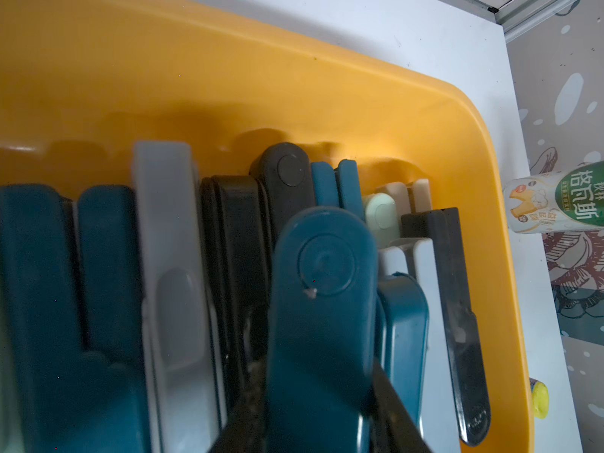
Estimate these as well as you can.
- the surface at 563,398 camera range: 35.8 cm
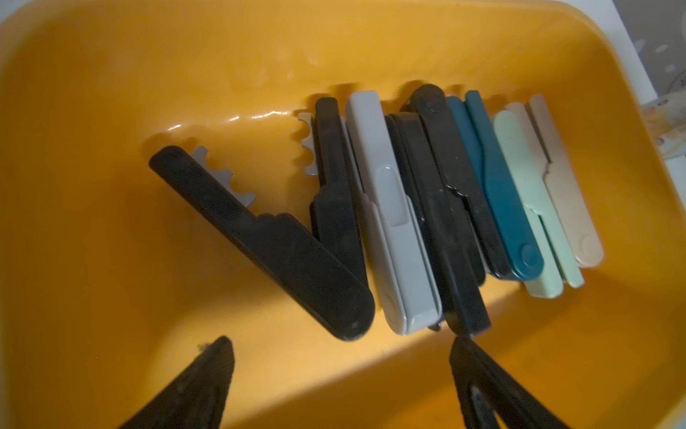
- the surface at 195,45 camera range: 11.7 cm
